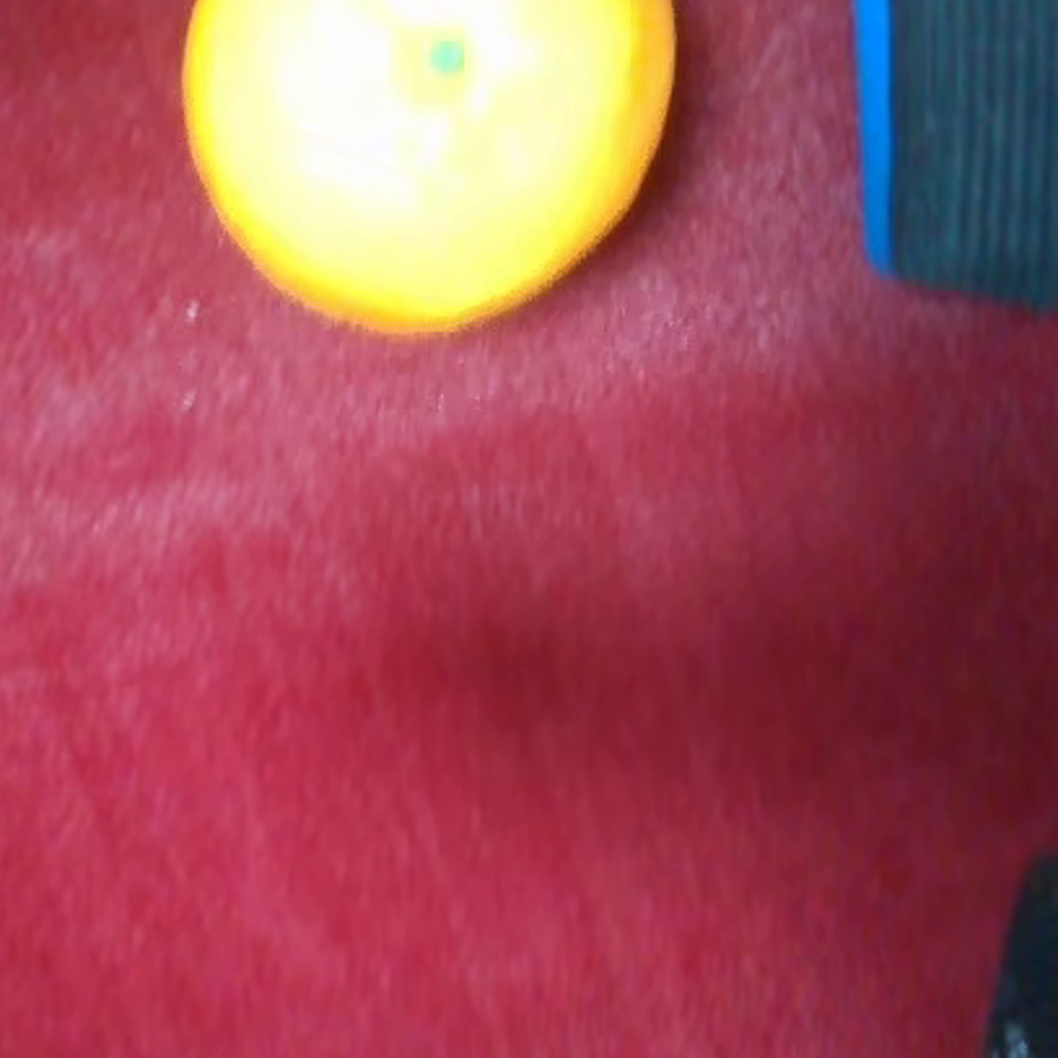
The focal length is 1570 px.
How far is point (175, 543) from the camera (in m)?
0.29
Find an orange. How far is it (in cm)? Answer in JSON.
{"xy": [421, 133], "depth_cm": 21.7}
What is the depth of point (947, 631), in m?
0.31
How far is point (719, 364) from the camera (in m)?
0.29
